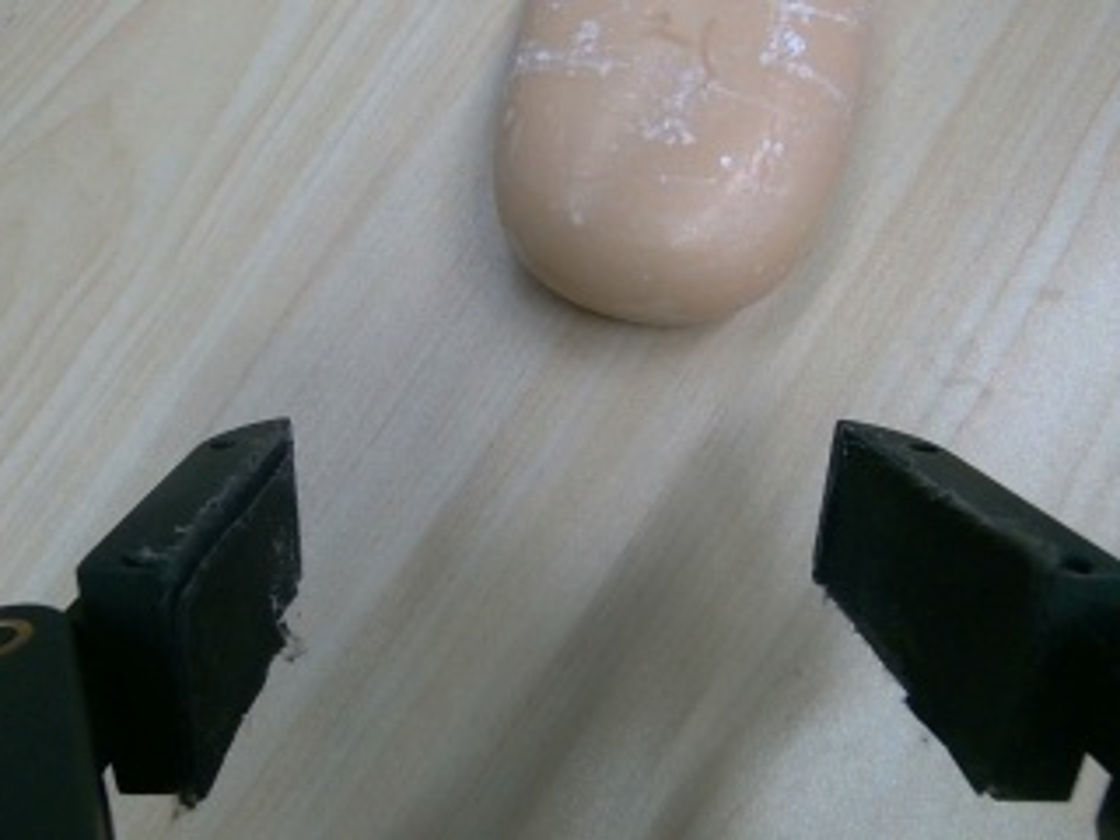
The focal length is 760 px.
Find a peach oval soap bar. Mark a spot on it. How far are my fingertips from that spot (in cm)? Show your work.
Where the fingertips would meet: pixel (558, 470), depth: about 11.4 cm
Peach oval soap bar: pixel (680, 148), depth: about 11.4 cm
Ahead = object depth - fingertip depth = 11.4 - 11.4 = 0.0 cm
Right of the fingertips: about 1.9 cm
Down from the fingertips: about -4.8 cm
Distance = sqrt(ahead^2 + right^2 + down^2) = sqrt(0.0^2 + 1.9^2 + (-4.8)^2) = 5.2 cm
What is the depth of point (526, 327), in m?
0.139
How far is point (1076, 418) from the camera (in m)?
0.126
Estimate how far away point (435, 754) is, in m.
0.127
